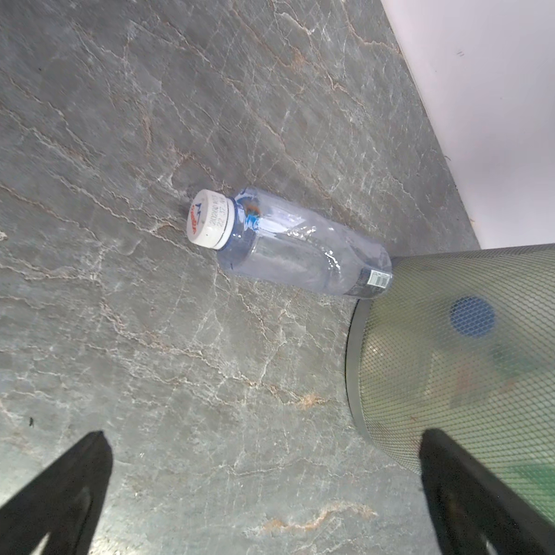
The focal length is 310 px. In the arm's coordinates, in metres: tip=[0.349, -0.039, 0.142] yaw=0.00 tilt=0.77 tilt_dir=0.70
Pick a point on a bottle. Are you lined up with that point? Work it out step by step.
Bottle: pixel (299, 250)
Where the gripper would land if it went straight down: (131, 359)
Offset right in the image ≈ 0.091 m
Offset up in the image ≈ 0.065 m
Image right, in the arm's axes = (cos(yaw), sin(yaw)) = (cos(0.00), sin(0.00)) = (1.000, 0.000)
Image up, in the arm's axes = (-sin(yaw), cos(yaw)) = (0.000, 1.000)
Move = offset right × image right + offset up × image up = 0.091 × (1.000, 0.000) + 0.065 × (0.000, 1.000) = (0.091, 0.065) m
Goal = tip + move = (0.349, -0.039) + (0.091, 0.065) = (0.440, 0.026) m
Distance to move = √(0.091² + 0.065²) = 0.112 m
Lined up (within 0.02 m)? 0.112 ≥ 0.02, so no
